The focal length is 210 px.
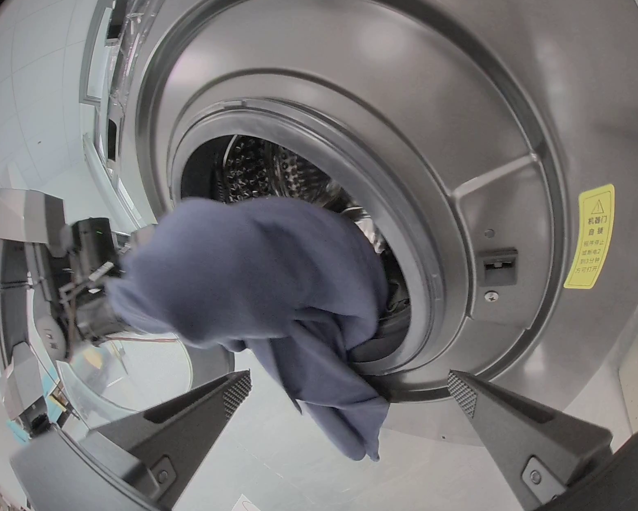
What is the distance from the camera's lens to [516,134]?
2.13 inches

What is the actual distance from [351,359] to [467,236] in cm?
20.3

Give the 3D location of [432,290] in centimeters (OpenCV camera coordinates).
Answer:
(6.9, 2.1, 11.7)

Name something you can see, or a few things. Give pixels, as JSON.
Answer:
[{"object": "blue garment", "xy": [277, 278]}]

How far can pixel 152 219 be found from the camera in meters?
0.328

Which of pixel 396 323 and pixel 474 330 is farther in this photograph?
pixel 396 323

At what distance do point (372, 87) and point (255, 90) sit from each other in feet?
0.230

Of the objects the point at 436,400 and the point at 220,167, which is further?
the point at 220,167

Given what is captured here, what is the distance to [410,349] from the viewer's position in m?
0.165

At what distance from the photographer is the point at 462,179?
0.079 metres

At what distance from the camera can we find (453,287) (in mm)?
110

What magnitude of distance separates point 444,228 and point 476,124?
0.169 feet

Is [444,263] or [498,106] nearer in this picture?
[498,106]

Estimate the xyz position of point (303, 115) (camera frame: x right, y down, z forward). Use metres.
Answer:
(-0.009, -0.072, 0.098)

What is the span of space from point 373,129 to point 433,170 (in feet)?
0.111

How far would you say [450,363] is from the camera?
0.151 m

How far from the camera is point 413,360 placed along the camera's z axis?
0.176 meters

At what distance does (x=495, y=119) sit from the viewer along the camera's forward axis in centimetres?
5.6
